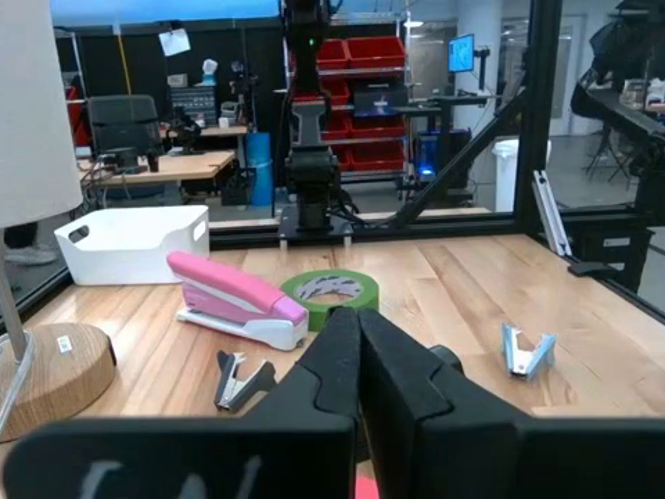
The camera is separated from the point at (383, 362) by seventy-eight millimetres.
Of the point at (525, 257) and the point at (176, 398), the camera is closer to the point at (176, 398).
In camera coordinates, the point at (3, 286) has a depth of three hundred forty-three millimetres.
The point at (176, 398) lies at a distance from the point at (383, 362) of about three hundred fifty-seven millimetres.
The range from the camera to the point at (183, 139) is two thousand nine hundred sixty-six millimetres.
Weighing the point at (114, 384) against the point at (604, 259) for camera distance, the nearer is the point at (114, 384).
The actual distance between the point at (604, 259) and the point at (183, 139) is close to two thousand seven hundred thirty millimetres.
